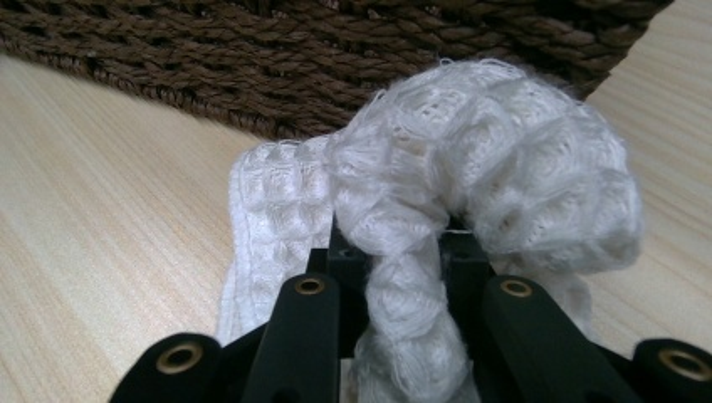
1. Tell me how far into the scene the surface at (108, 165) sits, measured from the camera. In cm, please. Number only.
14.4
2. Depth estimate for the surface at (699, 277), please. In cm, please. Number only.
11.6
3. Which has the lower depth value, the surface at (365, 66) or the surface at (497, 356)?
surface at (497, 356)
4. i need the depth for the surface at (346, 321)
In cm, please. Number only.
7.9
5. Which is nearer to us in this shot, the surface at (549, 383) or the surface at (499, 143)?
surface at (549, 383)
6. Distance, the surface at (549, 383) to the surface at (699, 277), in cm? Number only.
10.8
7. Please compute the straight-line distance between the surface at (499, 143) and the surface at (497, 356). In cm, please. Number only.
4.2
